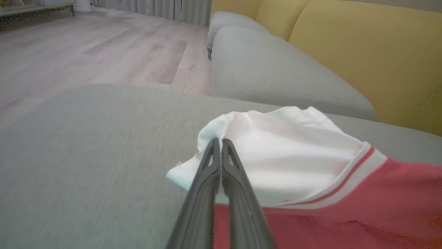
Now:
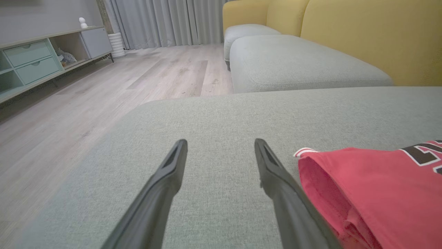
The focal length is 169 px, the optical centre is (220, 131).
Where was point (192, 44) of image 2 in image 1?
[173, 19]
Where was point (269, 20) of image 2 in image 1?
[260, 15]
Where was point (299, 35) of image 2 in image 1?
[288, 39]
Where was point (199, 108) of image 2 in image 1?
[165, 114]
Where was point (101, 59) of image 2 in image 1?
[59, 9]
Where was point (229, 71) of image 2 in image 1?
[210, 60]
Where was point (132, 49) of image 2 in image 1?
[101, 6]
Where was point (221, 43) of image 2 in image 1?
[205, 26]
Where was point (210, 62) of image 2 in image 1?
[190, 44]
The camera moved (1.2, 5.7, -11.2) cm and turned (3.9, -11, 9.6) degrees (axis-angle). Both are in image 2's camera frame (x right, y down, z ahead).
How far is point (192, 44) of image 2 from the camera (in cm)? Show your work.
In image 1: (173, 19)
Lens distortion: small
Without the rotation = (173, 19) rotated by (-3.9, 11, -9.6) degrees = (192, 45)
Disparity in y = 45 - 44 = 1 px, too small to triangulate
Estimated depth ≈ 336.9 cm
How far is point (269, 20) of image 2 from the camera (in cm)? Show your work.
In image 1: (260, 15)
Lens distortion: small
Without the rotation = (260, 15) rotated by (-3.9, 11, -9.6) degrees = (274, 18)
Disparity in x = 274 - 269 = 5 px, too small to triangulate
Estimated depth ≈ 224.1 cm
